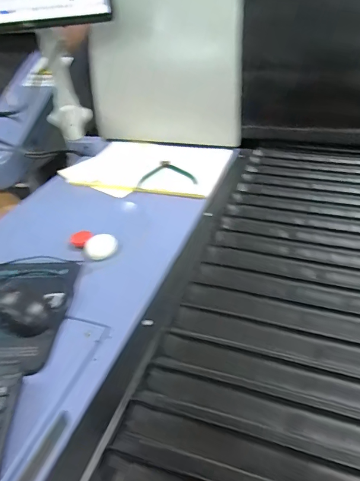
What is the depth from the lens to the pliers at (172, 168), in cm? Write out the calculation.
Opposite edges: (136, 185), (197, 181)
True size across the line of sight: about 13.3 cm
Apparent size = sqrt((197 - 136)^2 + (185 - 181)^2) = 61 px
Focal length: about 380 px
Depth = focal length * true size / apparent size = 380 * 13.3 / 61 = 82.9 cm
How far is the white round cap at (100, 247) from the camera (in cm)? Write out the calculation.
Opposite edges: (83, 247), (117, 247)
True size across the line of sight: about 6.0 cm
Apparent size = 117 - 83 = 34 px
Depth = focal length * true size / apparent size = 380 * 6.0 / 34 = 67.1 cm
